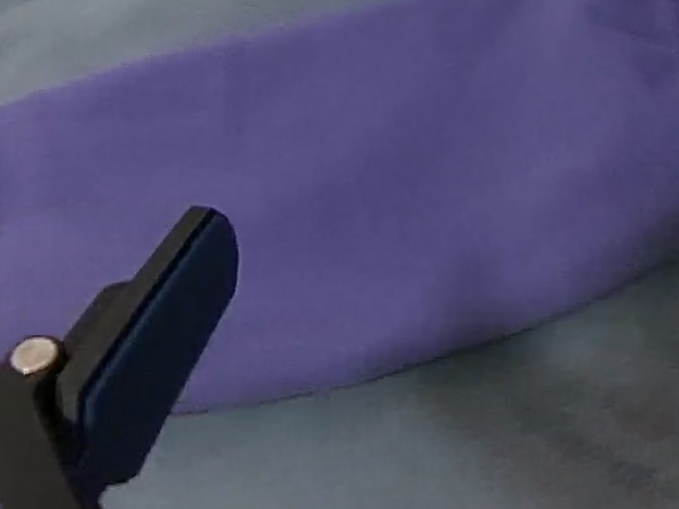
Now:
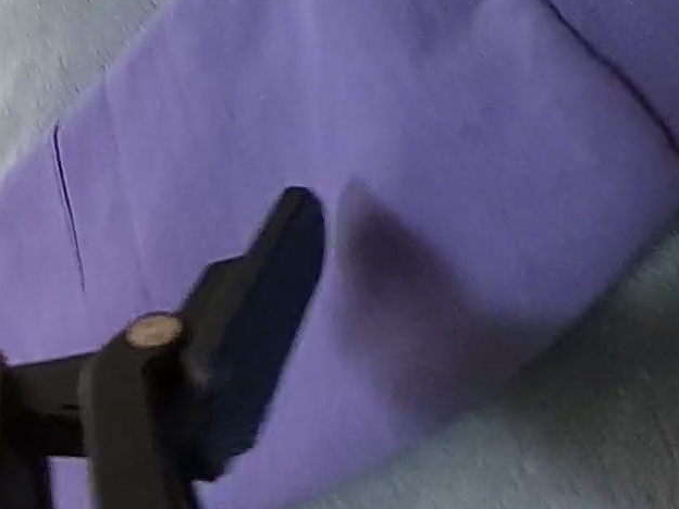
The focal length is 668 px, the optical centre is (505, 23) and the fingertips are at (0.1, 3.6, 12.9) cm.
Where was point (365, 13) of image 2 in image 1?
[612, 56]
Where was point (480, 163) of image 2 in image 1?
[668, 155]
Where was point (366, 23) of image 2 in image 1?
[613, 62]
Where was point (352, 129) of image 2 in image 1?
[588, 123]
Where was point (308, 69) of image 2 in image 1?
[547, 75]
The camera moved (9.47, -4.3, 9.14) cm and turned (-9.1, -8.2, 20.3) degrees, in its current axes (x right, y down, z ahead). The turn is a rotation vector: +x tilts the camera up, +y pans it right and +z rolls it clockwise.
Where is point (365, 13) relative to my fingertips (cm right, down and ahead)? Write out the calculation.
Match in image 1: (612, 56)
Lens distortion: small
Corrected for the turn = (612, 56) rotated by (9.1, 8.2, -20.3) degrees = (699, -107)
Shift in x = 699 - 365 = 334 px
Pixels from centre = 699 - 505 = 194 px
Depth = (focal length * move right - pixels from centre * move ahead) / shift = (668 * 9.47 - 194 * 9.14) / 334 = (6325.96 - 1773.16) / 334 = 4552.8 / 334 = 13.6 cm
Right of the camera = (x - centre x) * depth / focal length = (365 - 505) * 13.6 / 668 = -2.9 cm
Down from the camera = (y - centre y) * depth / focal length = (13 - 23) * 13.6 / 668 = -0.2 cm
Offset = (right, down, depth) - fingertips = (-2.9, -0.2, 13.6) - (0.1, 3.6, 12.9) = (-3.0, -3.8, 0.7) cm
If I closed now, would that point be between the fingertips? no
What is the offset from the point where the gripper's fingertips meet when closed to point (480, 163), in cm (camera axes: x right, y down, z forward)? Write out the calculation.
Match in image 1: (668, 155)
Lens distortion: small
Corrected for the turn = (668, 155) rotated by (9.1, 8.2, -20.3) degrees = (788, -31)
Shift in x = 788 - 480 = 308 px
Pixels from centre = 788 - 505 = 283 px
Depth = (focal length * move right - pixels from centre * move ahead) / shift = (668 * 9.47 - 283 * 9.14) / 308 = (6325.96 - 2586.62) / 308 = 3739.34 / 308 = 12.1 cm
Right of the camera = (x - centre x) * depth / focal length = (480 - 505) * 12.1 / 668 = -0.5 cm
Down from the camera = (y - centre y) * depth / focal length = (163 - 23) * 12.1 / 668 = 2.5 cm
Offset = (right, down, depth) - fingertips = (-0.5, 2.5, 12.1) - (0.1, 3.6, 12.9) = (-0.6, -1.1, -0.8) cm
If I closed now, would that point be between the fingertips? maybe
